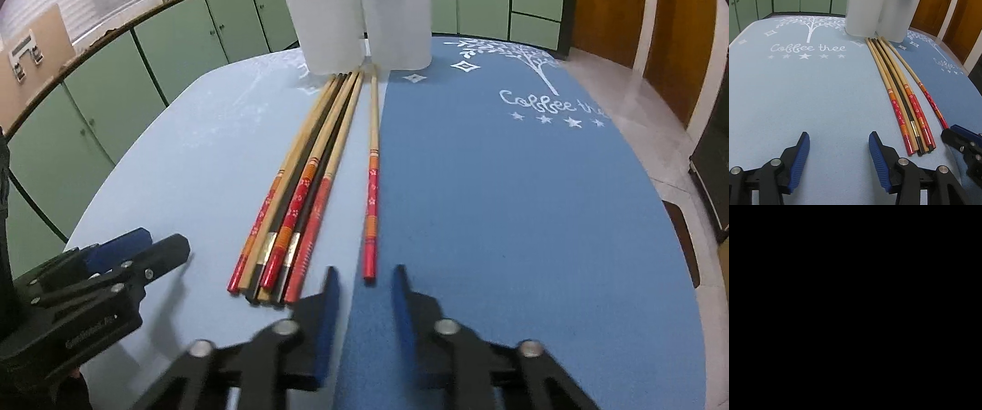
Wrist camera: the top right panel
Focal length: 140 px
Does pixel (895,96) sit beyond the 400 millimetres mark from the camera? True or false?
False.
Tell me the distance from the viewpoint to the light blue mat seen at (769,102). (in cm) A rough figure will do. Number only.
14
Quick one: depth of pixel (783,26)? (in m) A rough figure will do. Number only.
0.26
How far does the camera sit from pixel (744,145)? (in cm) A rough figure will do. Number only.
10
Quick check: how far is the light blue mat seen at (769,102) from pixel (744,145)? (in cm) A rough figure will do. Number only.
6
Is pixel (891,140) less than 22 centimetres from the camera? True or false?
True.
